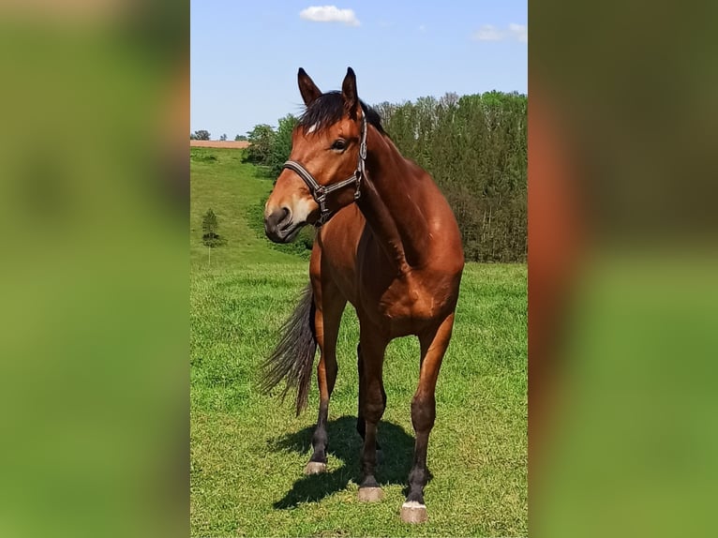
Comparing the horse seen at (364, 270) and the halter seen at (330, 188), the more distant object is the horse.
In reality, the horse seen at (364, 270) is 0.69 meters wide.
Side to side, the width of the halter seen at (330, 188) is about 0.28 meters.
